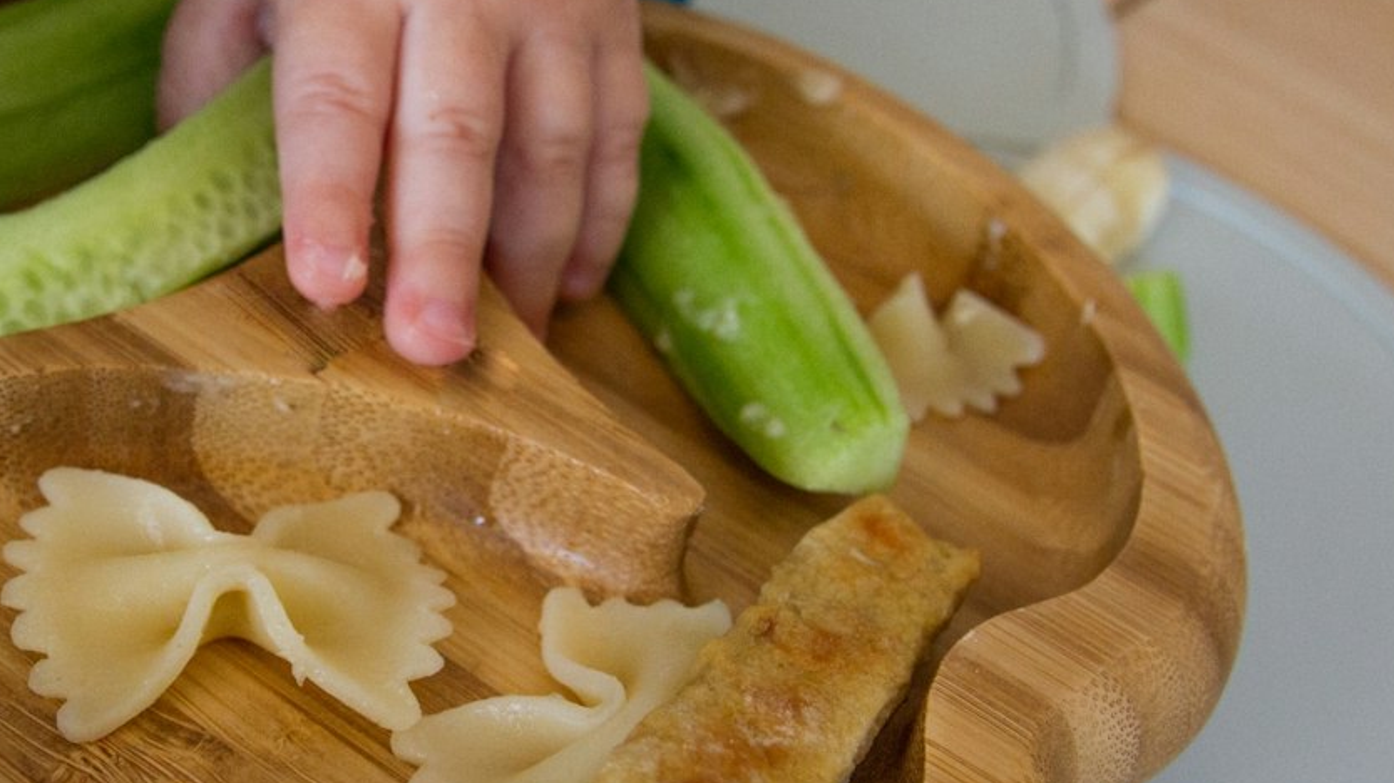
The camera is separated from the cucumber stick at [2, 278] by 0.316 meters.
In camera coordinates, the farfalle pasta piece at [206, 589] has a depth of 0.295 meters.
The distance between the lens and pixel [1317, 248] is 0.424 meters.
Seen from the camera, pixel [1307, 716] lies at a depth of 0.339 meters.
